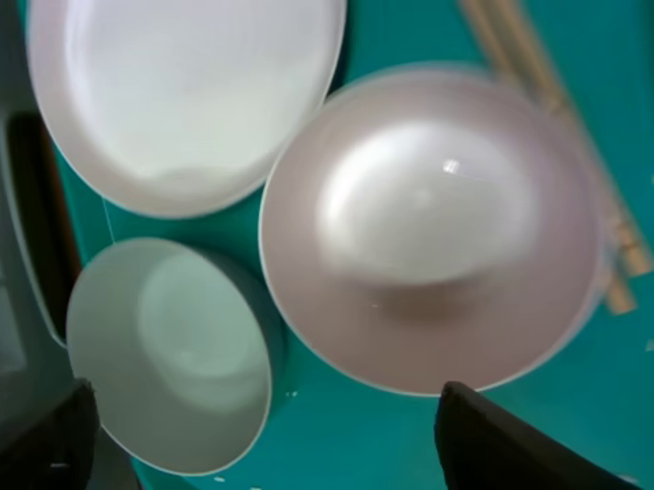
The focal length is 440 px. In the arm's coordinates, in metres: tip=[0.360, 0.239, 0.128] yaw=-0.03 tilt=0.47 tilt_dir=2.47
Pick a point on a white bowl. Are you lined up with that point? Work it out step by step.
White bowl: at (173, 325)
Going straight down, the gripper lands at: (364, 280)
Error right in the picture ~ -0.112 m
Error up in the picture ~ -0.041 m
Picture right, in the arm's axes = (cos(yaw), sin(yaw)) = (cos(-0.03), sin(-0.03)) = (1.000, -0.030)
Picture up, in the arm's axes = (-sin(yaw), cos(yaw)) = (0.030, 1.000)
Move = error right * picture right + error up * picture up = -0.112 * (1.000, -0.030) + (-0.041) * (0.030, 1.000) = (-0.113, -0.038) m
Goal = tip + move = (0.360, 0.239) + (-0.113, -0.038) = (0.247, 0.201) m
Length of the move = sqrt((-0.113)**2 + (-0.038)**2) = 0.119 m
Lined up (within 0.02 m)? 0.119 >= 0.02, so no
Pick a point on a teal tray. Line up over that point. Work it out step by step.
Teal tray: at (612, 399)
Going straight down, the gripper lands at: (364, 280)
Error right in the picture ~ 0.104 m
Error up in the picture ~ -0.044 m
Picture right, in the arm's axes = (cos(yaw), sin(yaw)) = (cos(-0.03), sin(-0.03)) = (1.000, -0.030)
Picture up, in the arm's axes = (-sin(yaw), cos(yaw)) = (0.030, 1.000)
Move = error right * picture right + error up * picture up = 0.104 * (1.000, -0.030) + (-0.044) * (0.030, 1.000) = (0.103, -0.047) m
Goal = tip + move = (0.360, 0.239) + (0.103, -0.047) = (0.463, 0.192) m
Length of the move = sqrt(0.103**2 + (-0.047)**2) = 0.113 m
Already lined up (within 0.02 m)? 0.113 >= 0.02, so no
